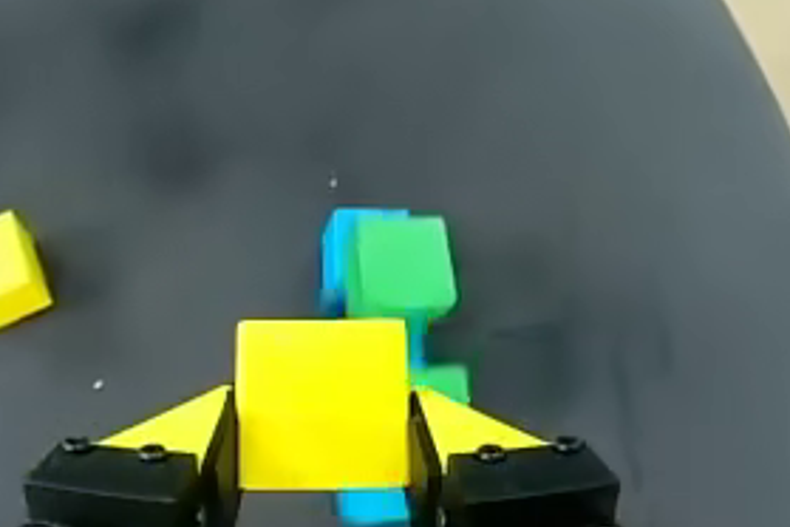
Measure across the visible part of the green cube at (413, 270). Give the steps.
Actual span: about 3.2 cm
Edges: (349, 270), (451, 270)
Span in pixels = 451 - 349 = 102 px
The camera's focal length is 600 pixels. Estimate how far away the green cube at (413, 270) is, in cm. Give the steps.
Depth = focal length * actual span / span in pixels = 600 * 3.2 / 102 = 18.8 cm
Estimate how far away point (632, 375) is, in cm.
23.7
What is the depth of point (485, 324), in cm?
24.1
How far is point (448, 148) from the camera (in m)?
0.282
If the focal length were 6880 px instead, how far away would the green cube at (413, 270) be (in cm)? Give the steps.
Depth = focal length * actual span / span in pixels = 6880 * 3.2 / 102 = 215.8 cm
